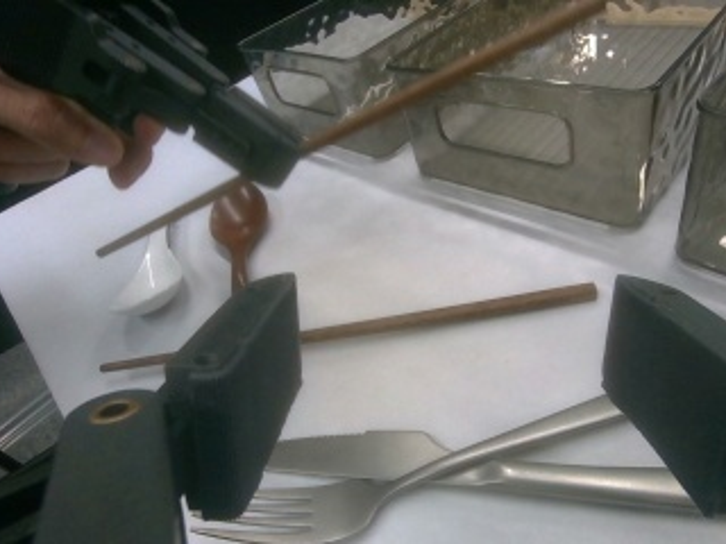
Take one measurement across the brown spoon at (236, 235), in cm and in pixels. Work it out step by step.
True span ≈ 3.0 cm
Opposite edges: (214, 235), (259, 235)
Apparent span = 259 - 214 = 45 px
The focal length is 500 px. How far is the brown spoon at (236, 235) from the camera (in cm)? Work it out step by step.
Depth = focal length · true span / apparent span = 500 · 3.0 / 45 = 33.3 cm
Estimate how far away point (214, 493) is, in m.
0.072
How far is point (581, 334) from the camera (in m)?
0.215
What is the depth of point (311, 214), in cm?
33.5
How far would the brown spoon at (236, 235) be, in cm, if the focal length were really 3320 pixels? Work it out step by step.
Depth = focal length · true span / apparent span = 3320 · 3.0 / 45 = 221.3 cm
